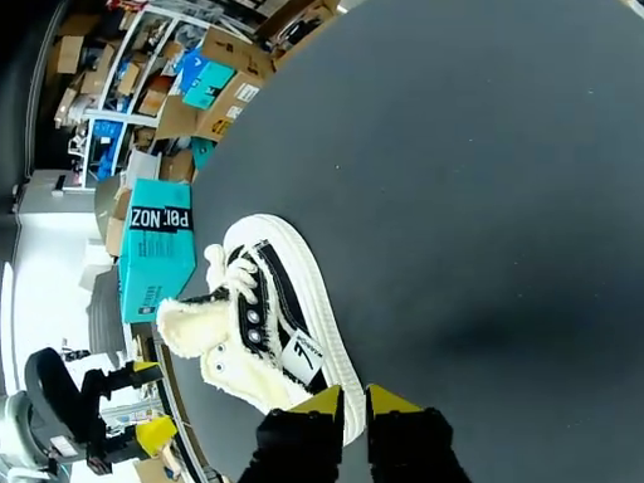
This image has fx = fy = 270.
The distance from the camera to point column 505, row 276 comes out to 14 centimetres.
The estimated depth of point column 545, row 111 from the camera is 13 centimetres.
The distance between the lens and point column 492, row 445 is 12 centimetres.
The distance from the camera to point column 196, row 459 comes out to 87 centimetres.
Along the camera's viewing axis, point column 253, row 380 is 23 centimetres out.
The camera is separated from point column 511, row 161 by 15 centimetres.
As the crow flies, point column 492, row 445 to point column 253, row 380 is 22 centimetres.
